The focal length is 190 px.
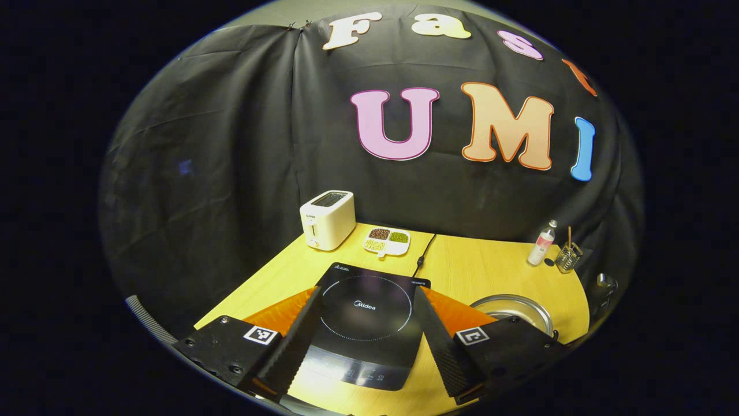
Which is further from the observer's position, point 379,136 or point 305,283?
point 379,136

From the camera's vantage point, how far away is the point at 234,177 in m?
0.527

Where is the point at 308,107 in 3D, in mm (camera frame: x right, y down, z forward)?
(-249, -479, 603)

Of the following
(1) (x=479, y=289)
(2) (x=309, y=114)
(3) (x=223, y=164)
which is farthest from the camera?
(2) (x=309, y=114)

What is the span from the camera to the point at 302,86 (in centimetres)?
56.3

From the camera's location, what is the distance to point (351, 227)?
67.9 centimetres

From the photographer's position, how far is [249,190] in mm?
611

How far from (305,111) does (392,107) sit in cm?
36.2

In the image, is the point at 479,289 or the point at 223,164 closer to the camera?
the point at 479,289

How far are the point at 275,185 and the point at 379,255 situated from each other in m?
0.541

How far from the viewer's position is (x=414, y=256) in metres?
0.547

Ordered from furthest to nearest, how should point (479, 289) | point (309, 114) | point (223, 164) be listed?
point (309, 114)
point (223, 164)
point (479, 289)

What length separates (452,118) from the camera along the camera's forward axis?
1.518 feet

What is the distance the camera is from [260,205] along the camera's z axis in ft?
2.216

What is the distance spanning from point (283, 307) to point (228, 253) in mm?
662

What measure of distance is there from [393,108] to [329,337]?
70.6 cm

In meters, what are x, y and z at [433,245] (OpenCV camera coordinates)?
(0.213, 0.129, 0.590)

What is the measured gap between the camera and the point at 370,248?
57.6cm

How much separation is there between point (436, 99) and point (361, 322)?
683mm

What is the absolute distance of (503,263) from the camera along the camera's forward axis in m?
0.465

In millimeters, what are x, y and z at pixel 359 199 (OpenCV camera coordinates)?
(-41, -59, 721)

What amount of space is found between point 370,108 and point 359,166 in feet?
0.797
